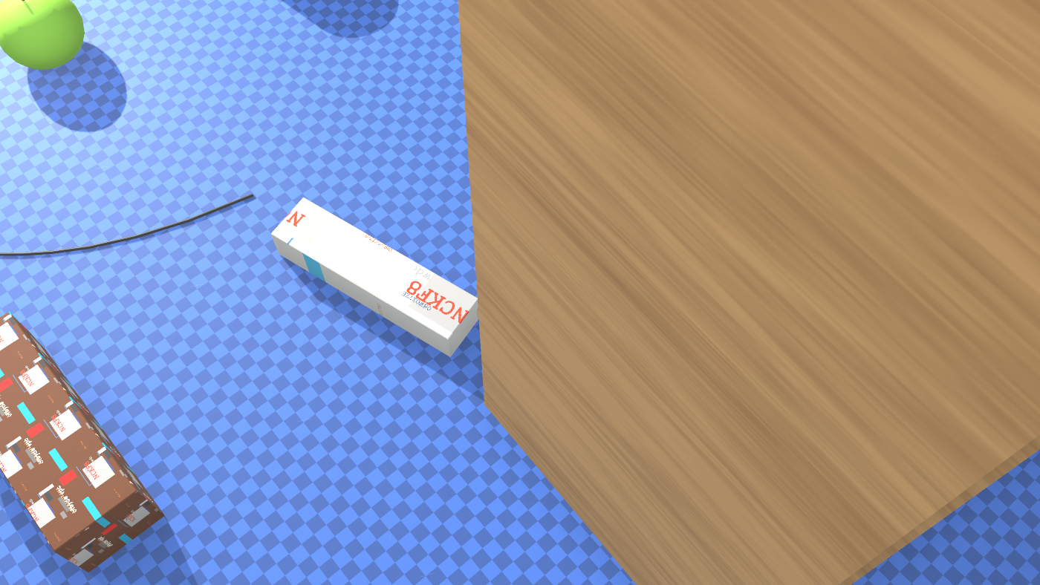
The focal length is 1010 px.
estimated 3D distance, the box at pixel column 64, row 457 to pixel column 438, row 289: 0.325 m.
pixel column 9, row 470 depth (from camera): 0.768 m.
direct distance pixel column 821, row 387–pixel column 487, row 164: 0.224 m.
